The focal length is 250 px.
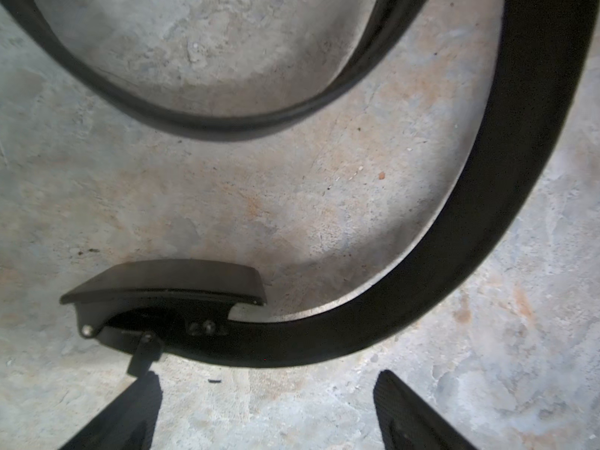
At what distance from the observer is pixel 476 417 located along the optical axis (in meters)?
0.172

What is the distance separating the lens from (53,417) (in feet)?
0.333

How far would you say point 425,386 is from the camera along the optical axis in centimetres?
15.8

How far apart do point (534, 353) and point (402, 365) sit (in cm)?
9.4

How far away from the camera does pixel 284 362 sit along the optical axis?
0.117 m

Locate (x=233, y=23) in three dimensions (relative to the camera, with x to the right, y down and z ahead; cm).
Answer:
(-3.0, -8.1, 10.9)

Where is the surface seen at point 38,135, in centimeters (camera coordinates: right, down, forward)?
(-10.7, -3.4, 9.2)

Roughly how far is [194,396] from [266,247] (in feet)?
0.260

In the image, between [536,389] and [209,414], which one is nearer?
[209,414]

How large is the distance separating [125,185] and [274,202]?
6.7 centimetres

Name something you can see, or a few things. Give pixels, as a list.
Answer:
- strap (503,218)
- dark buckle (164,296)

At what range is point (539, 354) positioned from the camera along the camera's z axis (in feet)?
0.588

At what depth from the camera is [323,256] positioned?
13.1cm

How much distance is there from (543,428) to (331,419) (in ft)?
0.521

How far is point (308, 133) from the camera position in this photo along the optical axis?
122mm

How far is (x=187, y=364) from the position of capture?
0.117 metres

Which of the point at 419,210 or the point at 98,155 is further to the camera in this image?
the point at 419,210

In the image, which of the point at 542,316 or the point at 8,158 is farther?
the point at 542,316
